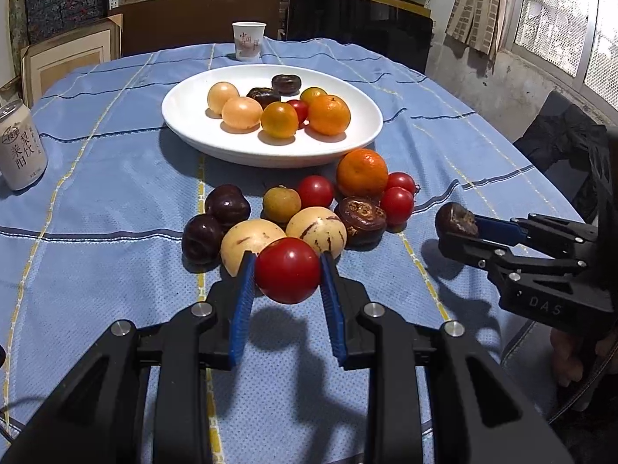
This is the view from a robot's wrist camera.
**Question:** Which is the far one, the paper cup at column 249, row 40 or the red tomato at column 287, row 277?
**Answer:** I think the paper cup.

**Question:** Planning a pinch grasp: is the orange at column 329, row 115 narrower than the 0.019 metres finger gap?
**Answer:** No

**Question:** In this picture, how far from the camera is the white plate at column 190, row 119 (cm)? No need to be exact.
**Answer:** It's roughly 29 centimetres from the lens.

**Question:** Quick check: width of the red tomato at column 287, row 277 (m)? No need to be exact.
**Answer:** It measures about 0.03 metres.

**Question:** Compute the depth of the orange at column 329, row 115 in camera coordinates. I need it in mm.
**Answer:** Approximately 271 millimetres.

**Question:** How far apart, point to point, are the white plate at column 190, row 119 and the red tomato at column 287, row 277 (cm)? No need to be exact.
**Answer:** I get 25 centimetres.

